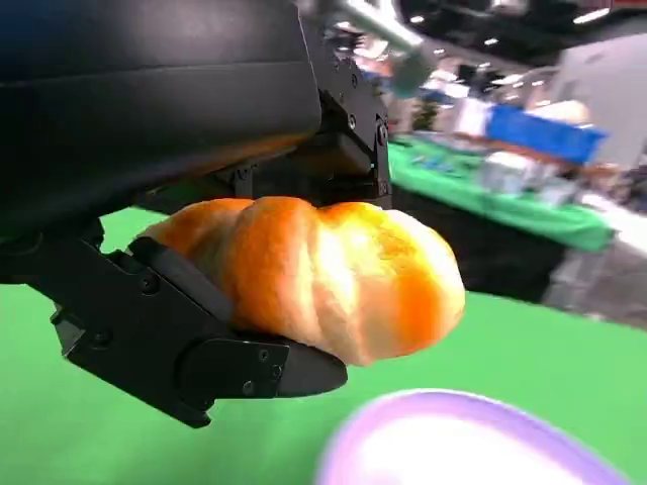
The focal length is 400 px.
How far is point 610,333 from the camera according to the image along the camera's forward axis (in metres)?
0.51

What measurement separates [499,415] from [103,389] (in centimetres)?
24.8

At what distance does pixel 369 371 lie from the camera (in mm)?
320

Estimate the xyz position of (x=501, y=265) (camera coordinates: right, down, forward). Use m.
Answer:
(0.377, 0.046, 0.867)

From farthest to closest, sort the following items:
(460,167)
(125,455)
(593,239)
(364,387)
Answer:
(460,167), (593,239), (364,387), (125,455)

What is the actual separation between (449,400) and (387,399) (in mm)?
45

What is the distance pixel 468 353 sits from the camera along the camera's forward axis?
0.38 meters

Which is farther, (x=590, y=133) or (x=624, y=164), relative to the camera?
(x=624, y=164)

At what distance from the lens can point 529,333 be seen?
0.46 meters

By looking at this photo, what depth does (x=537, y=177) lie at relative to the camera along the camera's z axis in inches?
36.73

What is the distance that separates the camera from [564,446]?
0.778 ft

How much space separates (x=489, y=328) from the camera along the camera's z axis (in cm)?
44.1

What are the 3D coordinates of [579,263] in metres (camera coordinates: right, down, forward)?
(0.537, 0.041, 0.846)

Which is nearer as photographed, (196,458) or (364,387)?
(196,458)

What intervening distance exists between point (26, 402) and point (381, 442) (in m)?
0.20

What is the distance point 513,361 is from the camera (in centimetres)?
38.7

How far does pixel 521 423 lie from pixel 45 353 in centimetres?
30.9

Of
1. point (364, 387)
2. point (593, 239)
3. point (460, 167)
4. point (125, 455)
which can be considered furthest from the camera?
point (460, 167)

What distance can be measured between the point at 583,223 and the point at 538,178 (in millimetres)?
175

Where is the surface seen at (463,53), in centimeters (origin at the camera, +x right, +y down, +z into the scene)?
(143.8, -205.3, 422.7)

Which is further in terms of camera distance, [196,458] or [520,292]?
[520,292]

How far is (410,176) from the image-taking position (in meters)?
0.84

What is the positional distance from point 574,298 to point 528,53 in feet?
13.51
